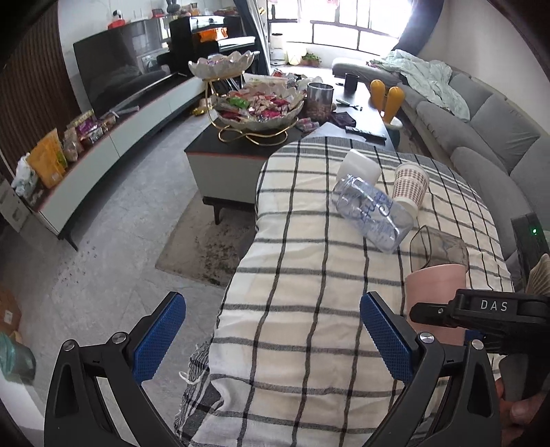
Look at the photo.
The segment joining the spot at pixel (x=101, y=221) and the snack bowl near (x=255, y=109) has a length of 115 cm.
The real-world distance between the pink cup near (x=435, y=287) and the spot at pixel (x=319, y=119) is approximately 72 cm.
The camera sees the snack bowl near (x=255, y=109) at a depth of 57 cm.
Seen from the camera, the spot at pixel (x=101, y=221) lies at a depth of 100 cm.
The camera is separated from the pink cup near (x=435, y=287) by 15 cm.
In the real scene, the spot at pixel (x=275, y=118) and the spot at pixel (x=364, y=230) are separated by 41 cm, point to point.
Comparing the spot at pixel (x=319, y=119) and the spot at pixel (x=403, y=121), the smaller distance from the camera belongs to the spot at pixel (x=319, y=119).
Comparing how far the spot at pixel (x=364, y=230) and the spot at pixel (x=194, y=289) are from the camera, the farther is the spot at pixel (x=194, y=289).
